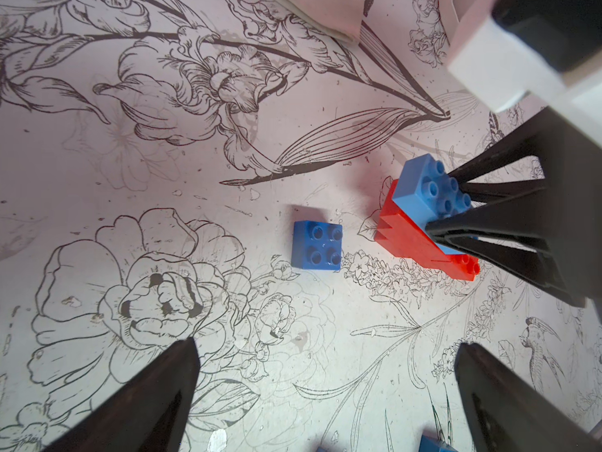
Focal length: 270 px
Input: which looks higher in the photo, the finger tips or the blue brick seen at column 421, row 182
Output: In the photo, the blue brick seen at column 421, row 182 appears higher than the finger tips.
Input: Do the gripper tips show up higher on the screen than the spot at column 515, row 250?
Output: No.
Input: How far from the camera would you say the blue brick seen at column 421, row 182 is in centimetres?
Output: It's about 16.6 cm away.
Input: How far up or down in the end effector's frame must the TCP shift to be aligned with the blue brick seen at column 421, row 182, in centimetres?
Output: Shift 2.3 cm up.
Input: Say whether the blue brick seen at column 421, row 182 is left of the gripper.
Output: no
